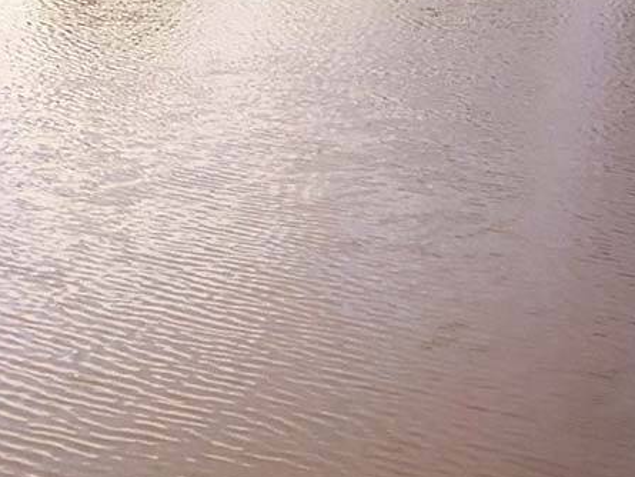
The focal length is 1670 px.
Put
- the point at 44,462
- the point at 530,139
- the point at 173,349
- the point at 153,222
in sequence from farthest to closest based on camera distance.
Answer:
the point at 530,139
the point at 153,222
the point at 173,349
the point at 44,462

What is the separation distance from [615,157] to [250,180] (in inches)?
73.2

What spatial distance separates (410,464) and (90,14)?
8039 millimetres

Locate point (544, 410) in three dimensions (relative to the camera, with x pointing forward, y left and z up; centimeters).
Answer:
(491, -64, -49)

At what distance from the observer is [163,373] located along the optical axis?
5.00 metres

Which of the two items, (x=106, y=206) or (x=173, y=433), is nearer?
(x=173, y=433)

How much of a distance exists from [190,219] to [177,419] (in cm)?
204

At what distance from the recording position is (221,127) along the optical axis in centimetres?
828

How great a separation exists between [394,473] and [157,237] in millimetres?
2180

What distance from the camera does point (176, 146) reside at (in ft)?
25.8

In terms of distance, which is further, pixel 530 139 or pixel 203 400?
pixel 530 139

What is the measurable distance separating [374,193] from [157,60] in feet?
11.1

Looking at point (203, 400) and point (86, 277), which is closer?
point (203, 400)

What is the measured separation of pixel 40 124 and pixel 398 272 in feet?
8.97

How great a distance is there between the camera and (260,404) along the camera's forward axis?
4807 mm

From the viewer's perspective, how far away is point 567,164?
7854mm

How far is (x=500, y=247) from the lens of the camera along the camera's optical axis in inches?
255

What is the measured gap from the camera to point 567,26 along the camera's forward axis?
12.1m

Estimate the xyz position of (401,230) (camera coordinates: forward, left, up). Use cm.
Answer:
(664, -33, 3)

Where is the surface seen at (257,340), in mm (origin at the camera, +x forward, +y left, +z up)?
(5315, 190, -321)

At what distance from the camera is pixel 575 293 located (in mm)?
5988

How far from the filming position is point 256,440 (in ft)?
15.0

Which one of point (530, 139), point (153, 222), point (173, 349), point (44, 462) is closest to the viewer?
point (44, 462)
